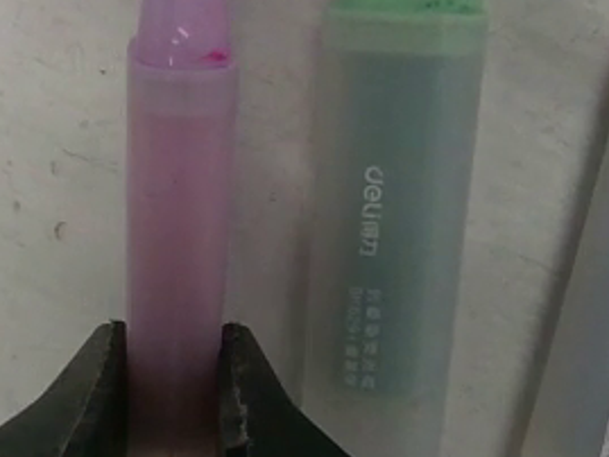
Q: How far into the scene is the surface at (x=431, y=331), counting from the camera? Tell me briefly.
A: Depth: 0.15 m.
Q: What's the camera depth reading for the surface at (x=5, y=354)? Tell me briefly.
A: It's about 0.17 m away.
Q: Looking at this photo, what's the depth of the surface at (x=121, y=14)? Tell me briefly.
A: Roughly 0.15 m.
